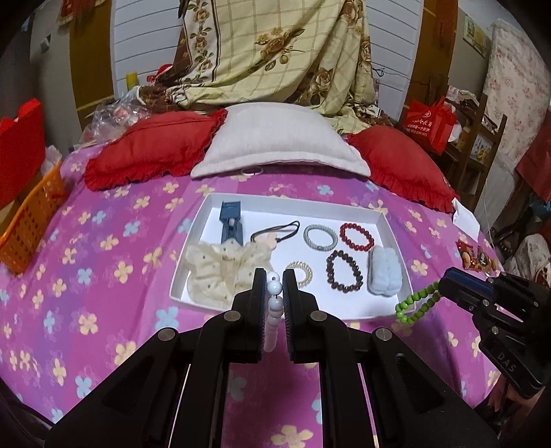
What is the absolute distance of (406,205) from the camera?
1.504ft

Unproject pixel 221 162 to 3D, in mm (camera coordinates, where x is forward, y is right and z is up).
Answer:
(444, -113, 139)

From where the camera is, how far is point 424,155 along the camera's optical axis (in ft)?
1.65

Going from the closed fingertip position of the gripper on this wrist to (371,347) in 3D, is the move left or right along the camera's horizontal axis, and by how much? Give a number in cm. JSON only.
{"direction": "right", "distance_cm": 3.7}

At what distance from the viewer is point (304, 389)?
0.19 metres

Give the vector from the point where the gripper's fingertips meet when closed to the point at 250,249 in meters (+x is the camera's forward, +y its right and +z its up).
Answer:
(0.165, -0.031, 0.002)

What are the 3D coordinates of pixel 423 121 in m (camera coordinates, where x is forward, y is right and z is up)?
(0.920, 0.908, 0.625)

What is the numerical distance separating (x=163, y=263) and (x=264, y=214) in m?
0.20

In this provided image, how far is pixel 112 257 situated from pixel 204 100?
682 mm

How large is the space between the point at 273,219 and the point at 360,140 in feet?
1.46

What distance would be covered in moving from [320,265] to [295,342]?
0.853ft

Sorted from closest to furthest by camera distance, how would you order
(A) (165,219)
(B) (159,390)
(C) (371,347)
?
1. (B) (159,390)
2. (C) (371,347)
3. (A) (165,219)

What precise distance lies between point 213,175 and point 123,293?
1.029ft

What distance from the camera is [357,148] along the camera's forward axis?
0.59 m

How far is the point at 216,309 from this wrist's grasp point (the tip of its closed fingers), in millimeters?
132

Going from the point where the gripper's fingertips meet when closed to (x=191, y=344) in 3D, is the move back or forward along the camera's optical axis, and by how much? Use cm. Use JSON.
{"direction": "back", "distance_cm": 6.4}

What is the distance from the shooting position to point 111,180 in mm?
414

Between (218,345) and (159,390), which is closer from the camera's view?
(159,390)

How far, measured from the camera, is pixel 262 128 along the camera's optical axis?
45.5 centimetres

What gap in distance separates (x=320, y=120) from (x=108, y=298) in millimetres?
616

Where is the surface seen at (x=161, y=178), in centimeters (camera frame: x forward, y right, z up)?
(44.8, -26.4, 11.2)

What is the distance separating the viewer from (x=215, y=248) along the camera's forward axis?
289 mm

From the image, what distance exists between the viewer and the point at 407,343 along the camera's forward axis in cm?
22.9

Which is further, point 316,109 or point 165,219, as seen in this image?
point 316,109

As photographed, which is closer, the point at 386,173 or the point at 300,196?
the point at 300,196

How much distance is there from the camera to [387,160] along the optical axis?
0.51 metres

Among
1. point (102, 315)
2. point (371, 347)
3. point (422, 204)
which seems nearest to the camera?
point (371, 347)
